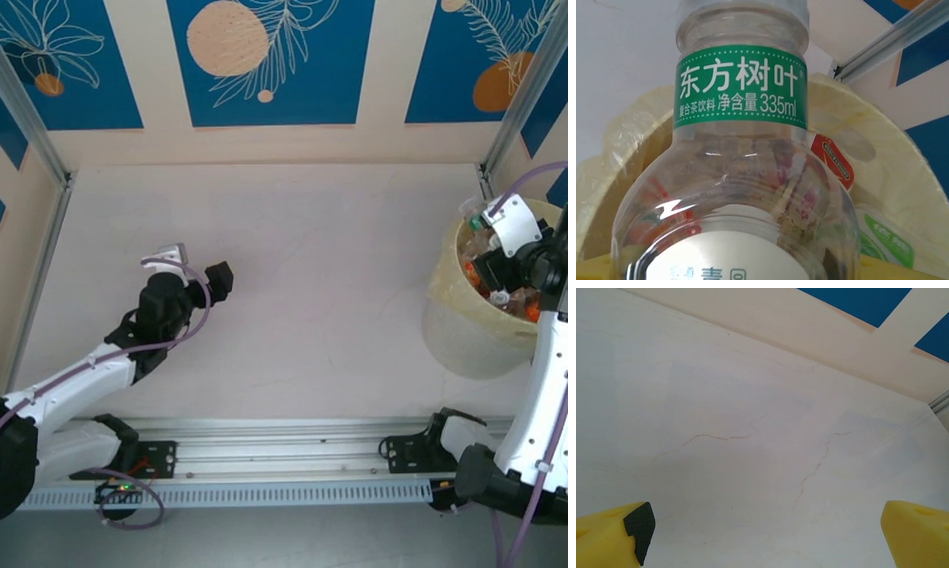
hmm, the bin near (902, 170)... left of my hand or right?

Right

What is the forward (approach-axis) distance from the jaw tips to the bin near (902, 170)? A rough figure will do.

5 inches

